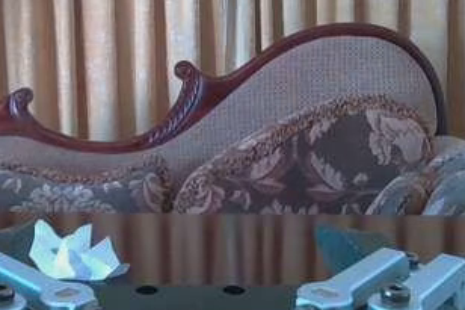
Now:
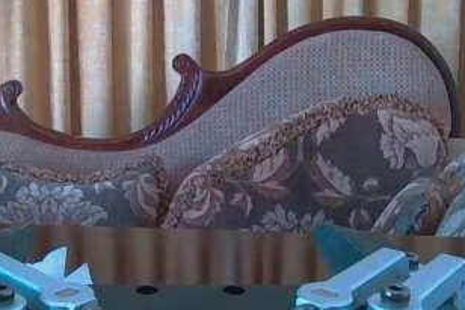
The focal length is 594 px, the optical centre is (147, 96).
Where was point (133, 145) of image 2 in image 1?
[139, 147]
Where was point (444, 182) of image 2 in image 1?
[428, 176]
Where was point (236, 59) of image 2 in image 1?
[234, 65]
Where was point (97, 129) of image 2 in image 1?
[103, 132]
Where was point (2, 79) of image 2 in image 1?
[12, 87]
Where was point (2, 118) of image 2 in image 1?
[14, 124]
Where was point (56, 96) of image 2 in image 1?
[64, 101]
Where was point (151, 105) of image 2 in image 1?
[155, 109]
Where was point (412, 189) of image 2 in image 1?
[397, 183]
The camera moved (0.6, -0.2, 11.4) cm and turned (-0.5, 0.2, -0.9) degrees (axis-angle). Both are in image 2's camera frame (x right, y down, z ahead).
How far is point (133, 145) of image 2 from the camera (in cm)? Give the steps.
In image 1: (139, 147)
Lens distortion: small
Without the rotation = (139, 147) rotated by (0.5, -0.2, 0.9) degrees = (136, 142)
Disparity in x = 136 - 133 = 3 px, too small to triangulate
Depth: about 185.2 cm
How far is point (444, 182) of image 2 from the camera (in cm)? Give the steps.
In image 1: (428, 176)
Lens distortion: small
Without the rotation = (428, 176) rotated by (0.5, -0.2, 0.9) degrees = (424, 175)
Disparity in x = 424 - 444 = -20 px
Pixels from centre = 424 - 147 = 277 px
Depth = (focal length * move right - pixels from centre * move ahead) / disparity = (594 * 0.6 - 277 * 11.4) / (-20) = (356.4 - 3157.8) / (-20) = -2801.4 / (-20) = 140.1 cm
